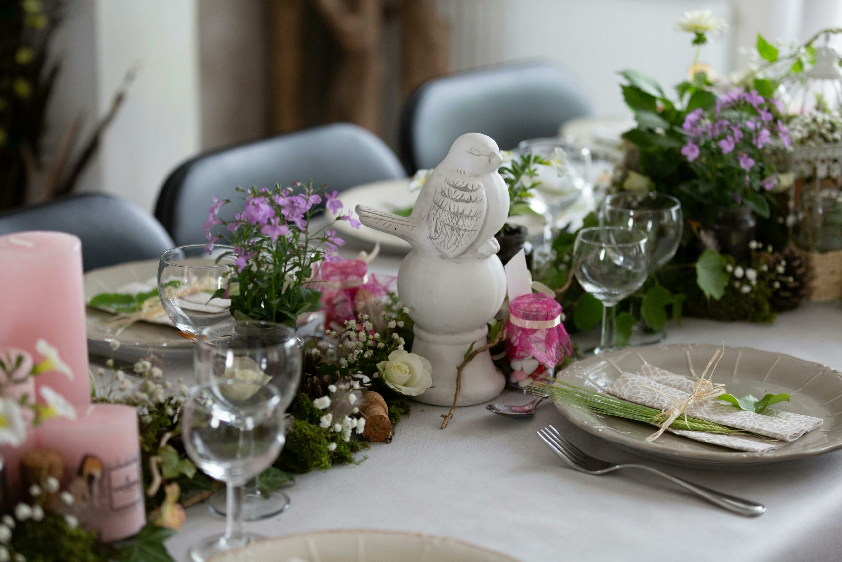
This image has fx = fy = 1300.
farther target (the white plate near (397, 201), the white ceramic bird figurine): the white plate
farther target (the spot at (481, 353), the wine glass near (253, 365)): the spot at (481, 353)
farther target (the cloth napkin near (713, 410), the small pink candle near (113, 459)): the cloth napkin
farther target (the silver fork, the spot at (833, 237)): the spot at (833, 237)
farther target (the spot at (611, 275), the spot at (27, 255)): the spot at (611, 275)
